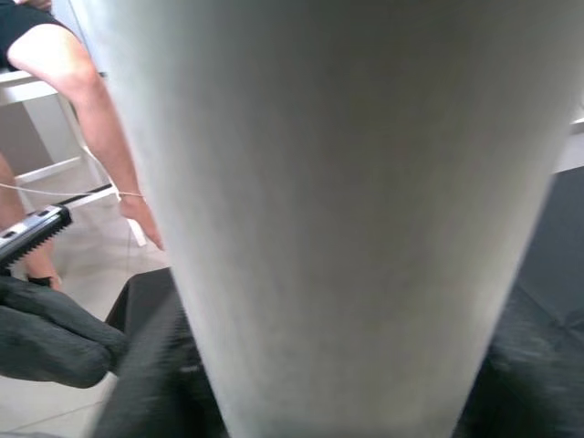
Q1. Give the depth of point column 203, row 60 relative to the camera. Use centimetres. No need to be exact. Answer in a sentence.
A1. The picture puts point column 203, row 60 at a depth of 3 centimeters.

Q2. What's the range from the camera to point column 244, row 210 in centimetres? No need to be exact. Answer in a sentence.
A2. Seen from the camera, point column 244, row 210 lies at a depth of 4 centimeters.

Q3. Estimate the real-world distance between point column 203, row 260 and the leg seen at column 347, row 220. Use centimetres. No need to be exact. Answer in a sentence.
A3. The distance of point column 203, row 260 from the leg seen at column 347, row 220 is about 2 centimeters.

Q4. Estimate depth: the leg seen at column 347, row 220. Use centimetres. No need to be exact. Answer in a sentence.
A4. In this image, the depth of the leg seen at column 347, row 220 is roughly 4 centimeters.

Q5. What's the extra depth of point column 62, row 330 beyond point column 203, row 260 in centimetres? No need to be exact. Answer in a sentence.
A5. The range offset of point column 62, row 330 beyond point column 203, row 260 is 11 centimeters.

